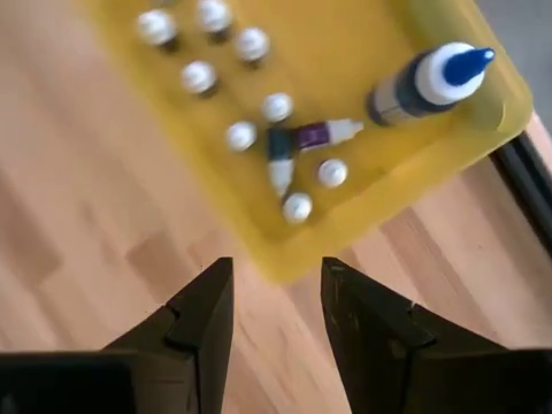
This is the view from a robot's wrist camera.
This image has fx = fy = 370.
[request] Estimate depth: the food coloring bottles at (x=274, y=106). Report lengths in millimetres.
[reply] 245 mm
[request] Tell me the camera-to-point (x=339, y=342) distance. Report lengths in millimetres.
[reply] 89 mm
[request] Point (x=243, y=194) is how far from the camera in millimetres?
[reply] 281 mm
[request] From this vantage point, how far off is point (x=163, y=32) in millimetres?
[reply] 237 mm
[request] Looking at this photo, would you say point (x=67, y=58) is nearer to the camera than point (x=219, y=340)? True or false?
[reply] false
